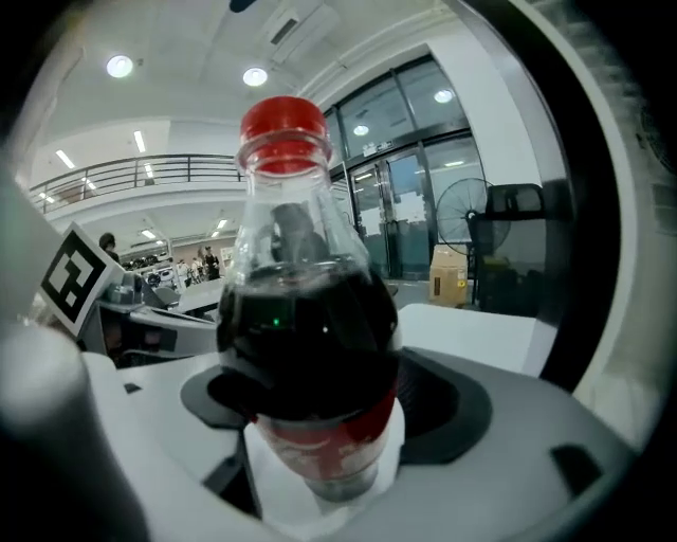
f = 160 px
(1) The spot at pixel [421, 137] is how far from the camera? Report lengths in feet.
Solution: 6.8
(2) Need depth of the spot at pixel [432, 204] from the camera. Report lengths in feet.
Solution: 7.8
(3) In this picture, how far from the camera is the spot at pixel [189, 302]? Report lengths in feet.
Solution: 3.2
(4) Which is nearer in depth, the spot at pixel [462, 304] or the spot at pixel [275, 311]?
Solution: spot at pixel [275, 311]
